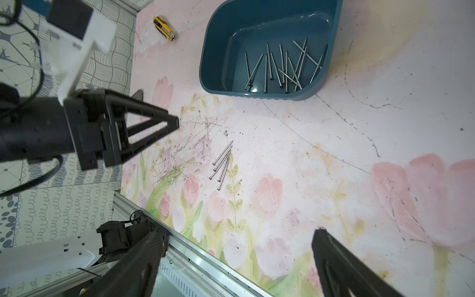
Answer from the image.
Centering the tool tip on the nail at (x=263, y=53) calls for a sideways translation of 2.1 inches to the right.
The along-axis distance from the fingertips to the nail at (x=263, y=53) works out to 12.4 inches.
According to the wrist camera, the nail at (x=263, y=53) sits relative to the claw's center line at 3.7 inches up.
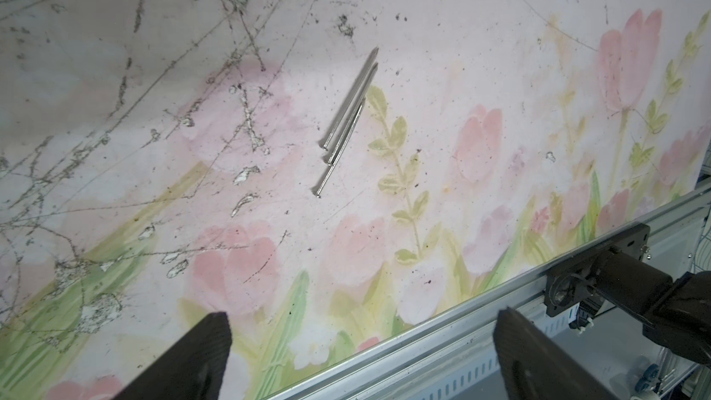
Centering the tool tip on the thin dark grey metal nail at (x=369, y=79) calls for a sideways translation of 0.2 inches to the right.
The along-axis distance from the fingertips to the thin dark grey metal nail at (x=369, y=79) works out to 5.6 inches.
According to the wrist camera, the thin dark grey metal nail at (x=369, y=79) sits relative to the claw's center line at 1.9 inches up.
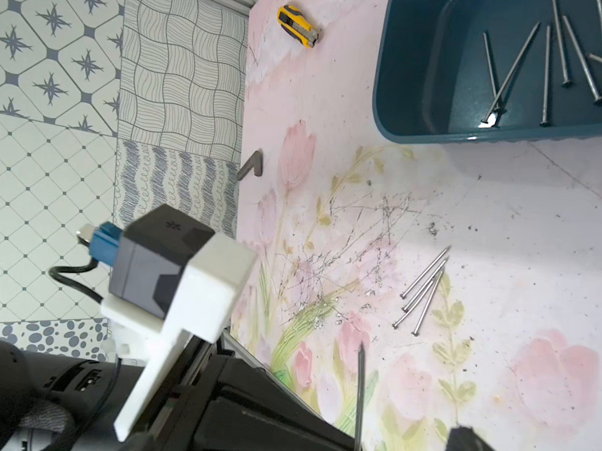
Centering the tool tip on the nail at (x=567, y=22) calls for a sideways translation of 7.7 inches to the right.
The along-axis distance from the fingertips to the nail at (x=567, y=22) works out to 9.0 inches.
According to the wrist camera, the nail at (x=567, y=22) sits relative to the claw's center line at 4.9 inches up.
